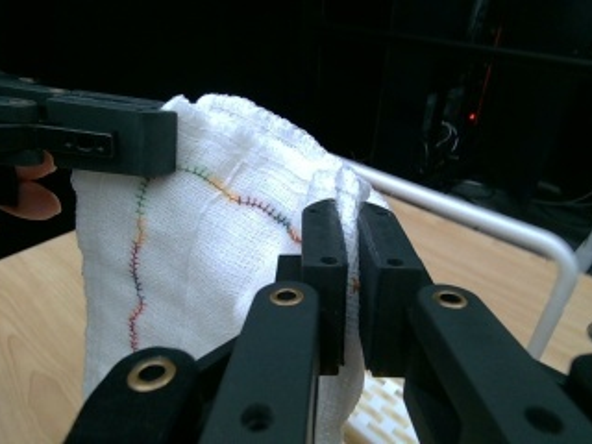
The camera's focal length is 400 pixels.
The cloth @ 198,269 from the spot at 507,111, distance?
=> About 1.89 m.
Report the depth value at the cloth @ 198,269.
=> About 0.15 m.
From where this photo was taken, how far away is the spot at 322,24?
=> About 1.35 m.
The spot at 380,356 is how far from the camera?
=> About 0.08 m.
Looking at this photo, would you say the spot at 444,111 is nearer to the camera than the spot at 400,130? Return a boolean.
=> False
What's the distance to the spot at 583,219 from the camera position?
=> About 1.69 m.
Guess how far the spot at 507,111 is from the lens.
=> About 1.70 m.
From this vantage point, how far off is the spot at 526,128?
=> About 1.52 m.
